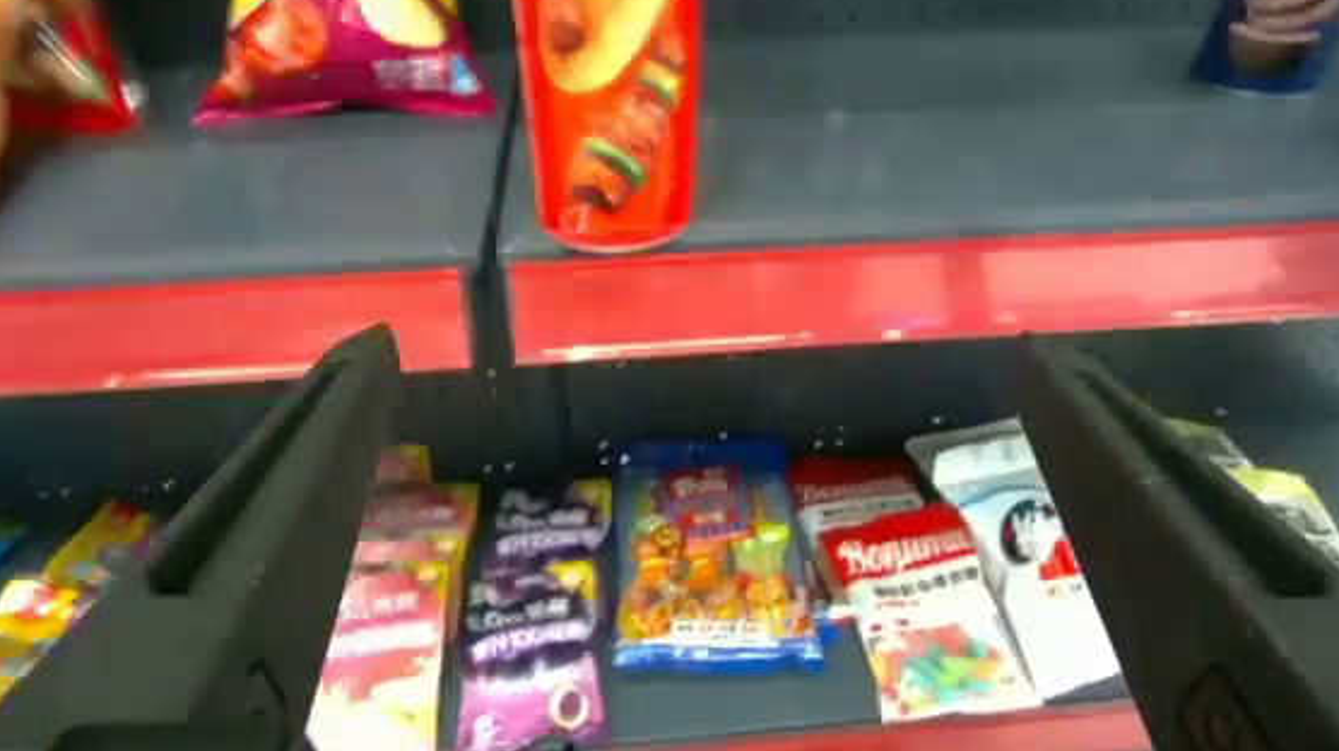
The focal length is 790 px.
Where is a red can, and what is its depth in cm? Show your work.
Pixel: (603, 90)
Endpoints: (526, 97), (697, 97)
Size in the image = 697 - 526 = 171 px
Actual size ≈ 6.3 cm
Depth = focal length * actual size / size in the image = 790 * 6.3 / 171 = 29.1 cm
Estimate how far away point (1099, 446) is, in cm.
10.2
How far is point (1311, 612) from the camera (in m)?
0.08
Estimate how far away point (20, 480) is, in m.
0.72
